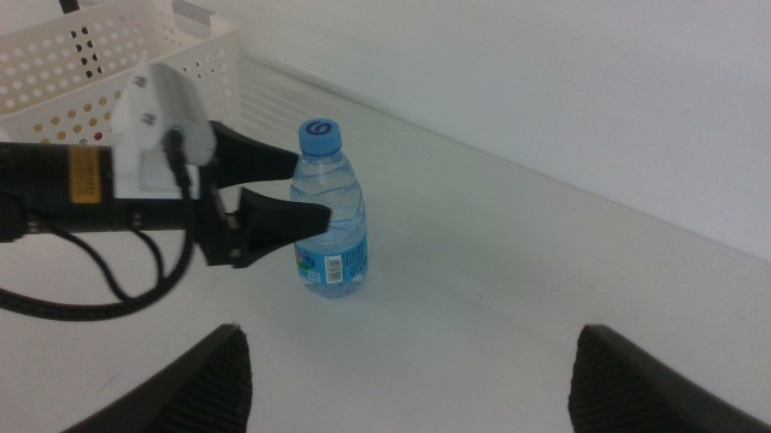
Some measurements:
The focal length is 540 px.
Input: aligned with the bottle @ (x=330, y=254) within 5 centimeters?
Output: No
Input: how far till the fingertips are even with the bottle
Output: Approximately 31.4 centimeters
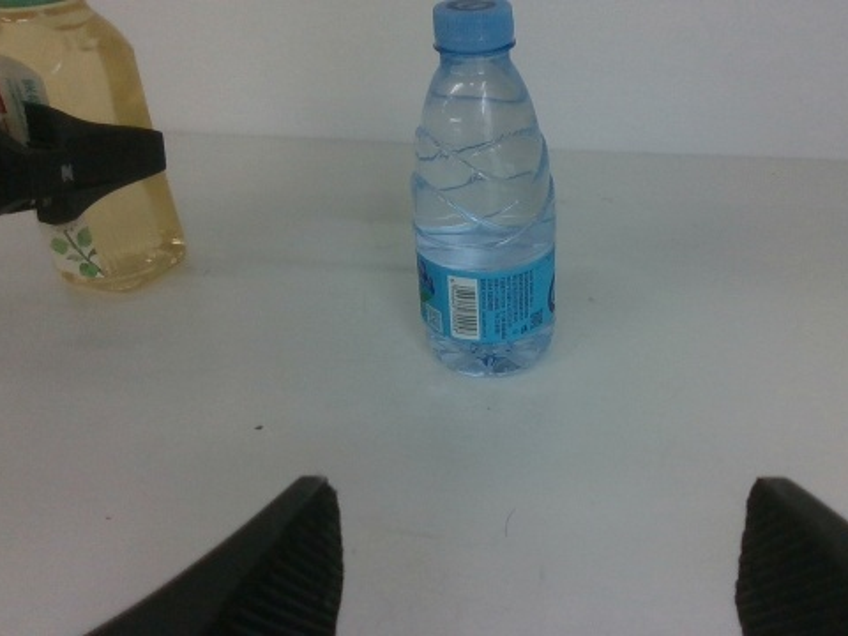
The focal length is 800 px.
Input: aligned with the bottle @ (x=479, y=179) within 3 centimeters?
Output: Yes
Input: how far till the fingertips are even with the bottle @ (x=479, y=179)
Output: Approximately 23.1 centimeters
